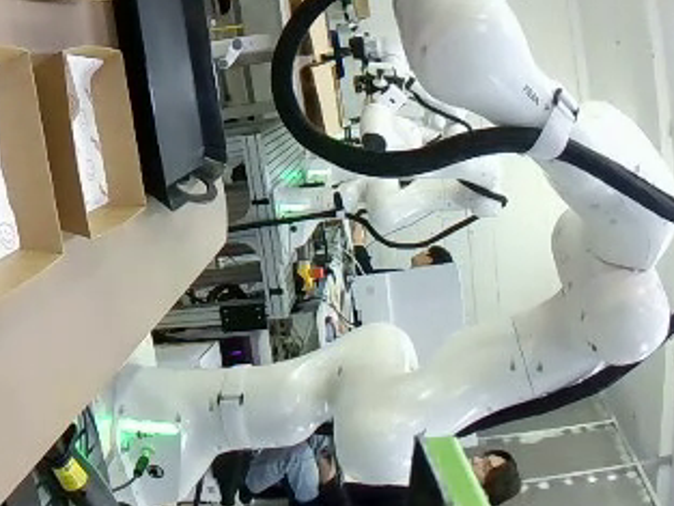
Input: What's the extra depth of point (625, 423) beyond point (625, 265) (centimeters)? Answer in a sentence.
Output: Subtracting the depth of point (625, 265) from that of point (625, 423) gives 412 cm.
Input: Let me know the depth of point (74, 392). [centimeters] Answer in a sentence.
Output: Point (74, 392) appears at a camera distance of 56 cm.
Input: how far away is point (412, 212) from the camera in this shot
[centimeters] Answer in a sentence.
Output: Along the camera's viewing axis, point (412, 212) is 259 cm out.
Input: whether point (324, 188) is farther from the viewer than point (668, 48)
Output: no
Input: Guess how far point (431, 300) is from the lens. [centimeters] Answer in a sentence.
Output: From where the picture was taken, point (431, 300) is about 278 cm away.
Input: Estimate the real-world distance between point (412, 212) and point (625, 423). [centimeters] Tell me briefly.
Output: Straight-line distance, point (412, 212) to point (625, 423): 308 cm.
